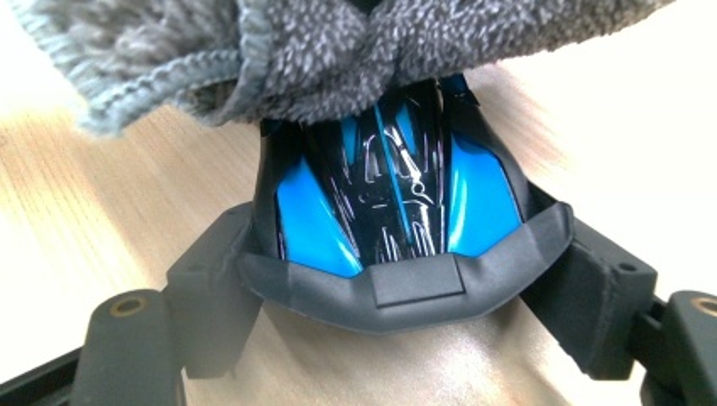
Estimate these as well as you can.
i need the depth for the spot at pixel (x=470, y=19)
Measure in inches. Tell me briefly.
The depth of the spot at pixel (x=470, y=19) is 2.9 in.

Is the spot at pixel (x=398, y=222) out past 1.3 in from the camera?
yes

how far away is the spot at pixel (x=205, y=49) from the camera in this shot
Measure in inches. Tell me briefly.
In camera coordinates, the spot at pixel (x=205, y=49) has a depth of 2.4 in.

